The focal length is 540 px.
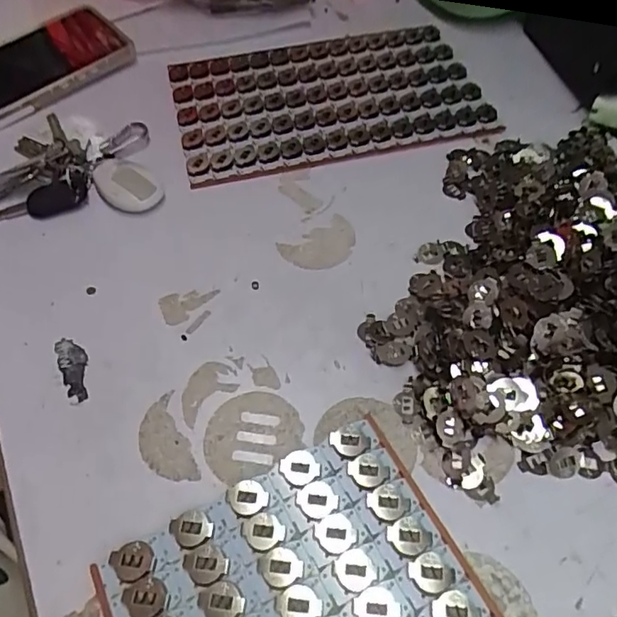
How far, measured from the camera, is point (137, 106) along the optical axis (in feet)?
1.783

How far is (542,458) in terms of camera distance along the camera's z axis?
11.18 inches

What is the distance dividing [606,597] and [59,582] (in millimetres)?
255

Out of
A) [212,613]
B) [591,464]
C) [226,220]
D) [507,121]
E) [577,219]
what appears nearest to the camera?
[212,613]

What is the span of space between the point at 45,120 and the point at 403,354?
1.177 ft

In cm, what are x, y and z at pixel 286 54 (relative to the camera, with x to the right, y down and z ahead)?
(-1.9, -21.6, 46.0)

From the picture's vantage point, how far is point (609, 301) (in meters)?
0.295

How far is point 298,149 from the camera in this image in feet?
1.309

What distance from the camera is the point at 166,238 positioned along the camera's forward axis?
37.1 centimetres

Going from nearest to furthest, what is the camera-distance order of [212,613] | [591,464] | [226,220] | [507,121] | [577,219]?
[212,613]
[591,464]
[577,219]
[226,220]
[507,121]

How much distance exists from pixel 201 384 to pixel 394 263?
0.143 m

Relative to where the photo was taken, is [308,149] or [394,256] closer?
[394,256]

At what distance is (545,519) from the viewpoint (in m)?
0.270

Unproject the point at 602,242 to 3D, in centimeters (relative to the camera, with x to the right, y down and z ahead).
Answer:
(17.1, -3.8, 31.6)

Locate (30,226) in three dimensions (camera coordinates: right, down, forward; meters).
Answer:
(-0.198, -0.058, 0.385)

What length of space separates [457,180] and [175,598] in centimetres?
31.6

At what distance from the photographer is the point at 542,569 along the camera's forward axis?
25.7cm

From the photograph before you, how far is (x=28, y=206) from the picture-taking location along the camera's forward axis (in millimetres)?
395

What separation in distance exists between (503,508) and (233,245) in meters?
0.226

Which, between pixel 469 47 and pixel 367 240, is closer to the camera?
pixel 367 240

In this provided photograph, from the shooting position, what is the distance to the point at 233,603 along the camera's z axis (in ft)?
0.809

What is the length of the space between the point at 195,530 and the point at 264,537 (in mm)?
34

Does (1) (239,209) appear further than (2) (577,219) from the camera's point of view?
Yes
